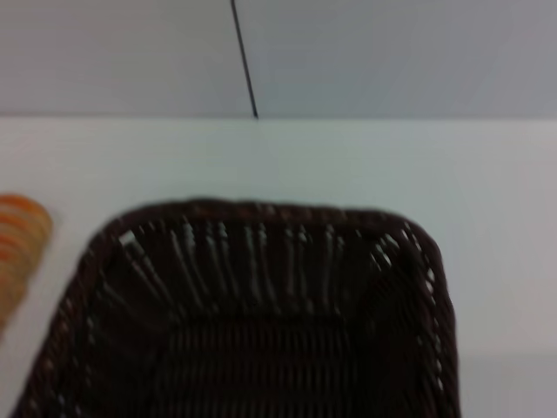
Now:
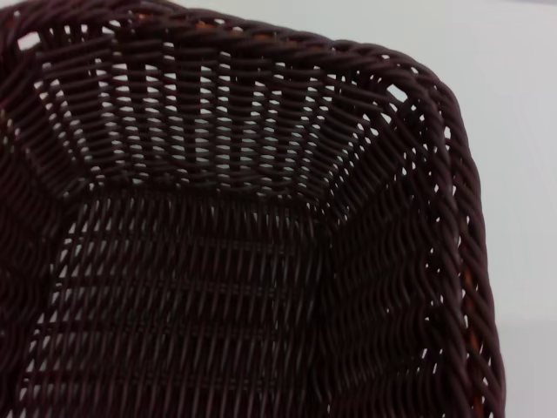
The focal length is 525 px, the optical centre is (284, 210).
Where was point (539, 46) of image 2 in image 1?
[473, 150]
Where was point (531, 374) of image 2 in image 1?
out of view
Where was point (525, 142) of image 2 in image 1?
[469, 236]
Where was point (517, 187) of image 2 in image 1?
[467, 277]
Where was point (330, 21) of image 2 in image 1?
[299, 145]
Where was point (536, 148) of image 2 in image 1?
[479, 241]
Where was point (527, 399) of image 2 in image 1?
out of view
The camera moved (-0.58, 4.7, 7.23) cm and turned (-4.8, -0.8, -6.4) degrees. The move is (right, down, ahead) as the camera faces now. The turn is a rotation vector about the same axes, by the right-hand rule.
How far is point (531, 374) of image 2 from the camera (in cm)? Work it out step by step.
Same point in image 1: out of view, so can't triangulate
Depth ≈ 28.2 cm
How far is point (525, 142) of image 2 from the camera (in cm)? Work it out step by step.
Same point in image 1: (469, 236)
Lens distortion: small
Without the rotation = (469, 236) rotated by (4.8, 0.8, 6.4) degrees = (475, 213)
Disparity in y = 213 - 142 = 71 px
Pixels from centre = 213 - 210 = 3 px
Depth = (focal length * move down - pixels from centre * move ahead) / disparity = (525 * 4.7 - 3 * 7.23) / 71 = (2467.5 - 21.69) / 71 = 2445.81 / 71 = 34.4 cm
